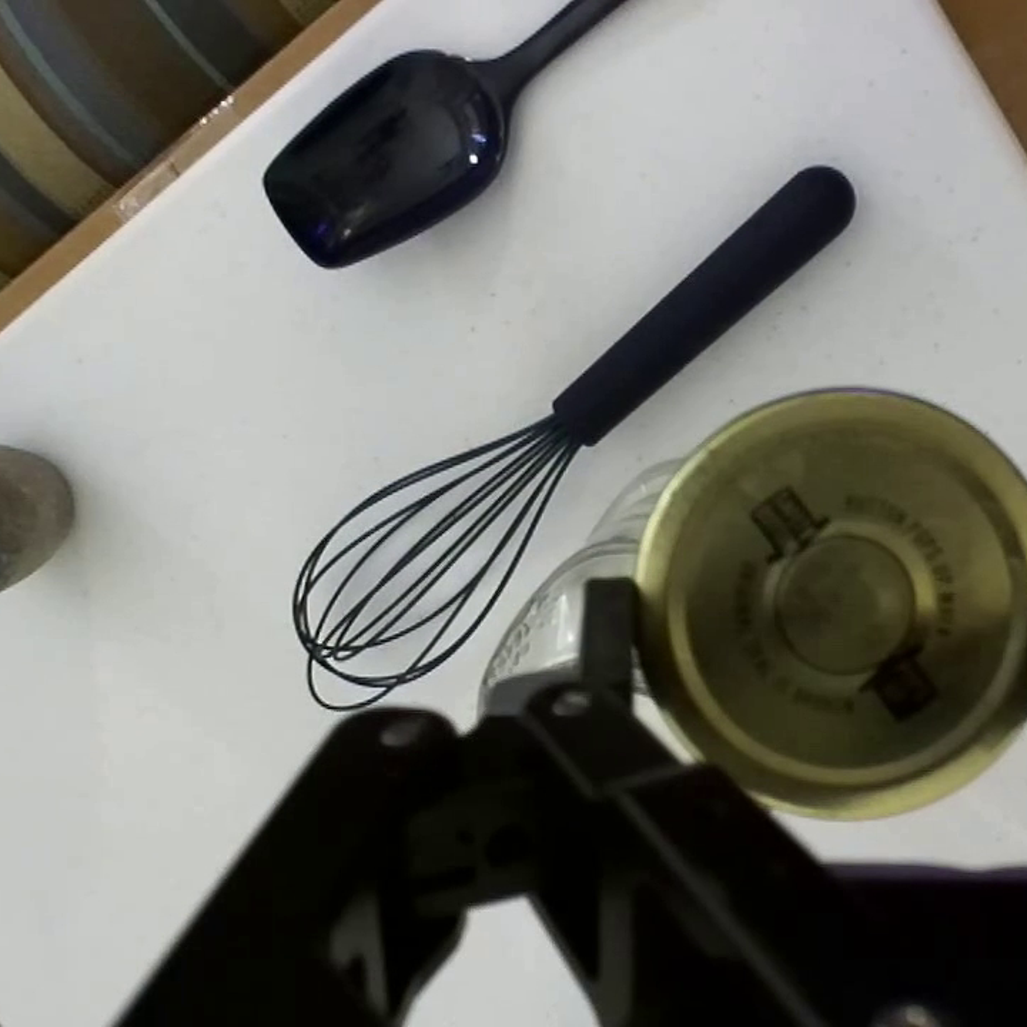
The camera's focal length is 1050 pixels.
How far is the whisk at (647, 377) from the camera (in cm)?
41.2
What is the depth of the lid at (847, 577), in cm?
15.2
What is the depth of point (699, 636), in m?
0.154
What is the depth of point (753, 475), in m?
0.154
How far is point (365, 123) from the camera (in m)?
0.351
